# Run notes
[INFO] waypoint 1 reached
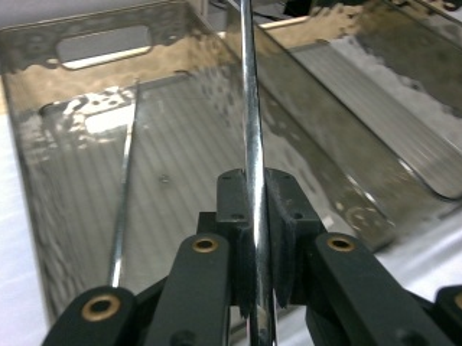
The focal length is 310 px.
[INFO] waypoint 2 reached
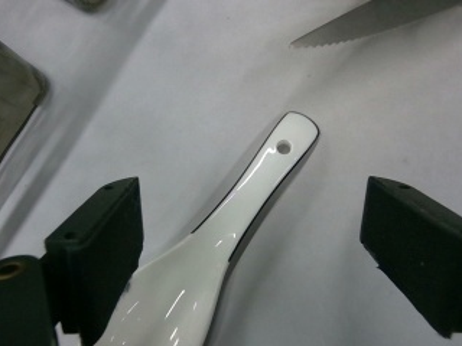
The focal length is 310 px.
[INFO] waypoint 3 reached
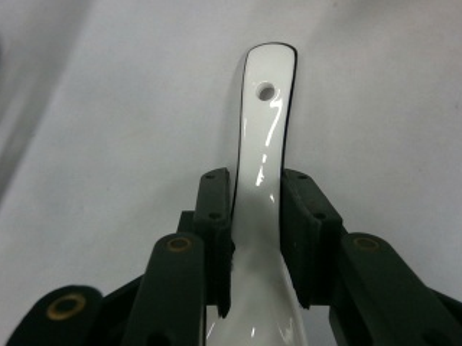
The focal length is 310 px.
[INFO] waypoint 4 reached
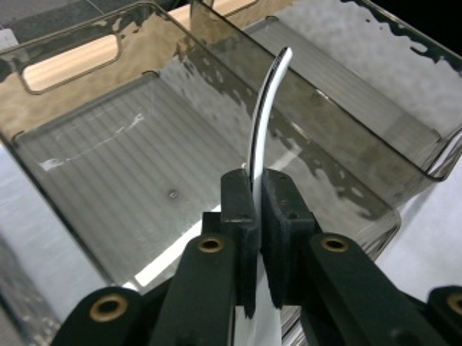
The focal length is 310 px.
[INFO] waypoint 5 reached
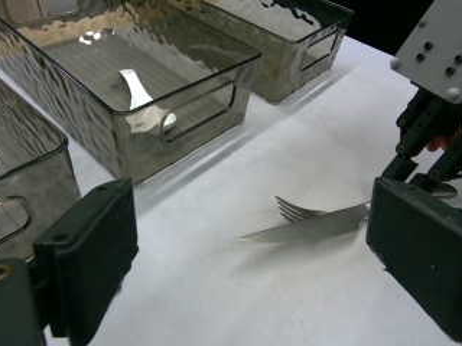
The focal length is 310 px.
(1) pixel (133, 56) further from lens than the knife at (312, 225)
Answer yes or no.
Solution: yes
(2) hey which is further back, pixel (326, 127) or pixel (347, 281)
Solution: pixel (326, 127)
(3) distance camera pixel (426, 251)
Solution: around 0.075 meters
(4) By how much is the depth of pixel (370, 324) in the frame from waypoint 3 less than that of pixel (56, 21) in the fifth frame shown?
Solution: 0.327 meters
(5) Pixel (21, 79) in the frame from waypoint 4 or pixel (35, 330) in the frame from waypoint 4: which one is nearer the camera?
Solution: pixel (35, 330) in the frame from waypoint 4
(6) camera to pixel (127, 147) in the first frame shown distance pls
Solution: around 0.262 meters
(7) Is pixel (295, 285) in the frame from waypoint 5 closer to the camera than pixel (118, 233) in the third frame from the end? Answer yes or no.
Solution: no
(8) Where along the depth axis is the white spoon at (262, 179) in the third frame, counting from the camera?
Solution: around 0.092 meters
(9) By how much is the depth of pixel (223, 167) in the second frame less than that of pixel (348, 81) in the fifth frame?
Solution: 0.291 meters
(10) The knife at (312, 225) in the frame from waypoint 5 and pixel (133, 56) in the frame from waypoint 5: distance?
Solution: around 0.300 meters
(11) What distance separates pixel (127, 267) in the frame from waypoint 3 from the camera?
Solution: around 0.111 meters
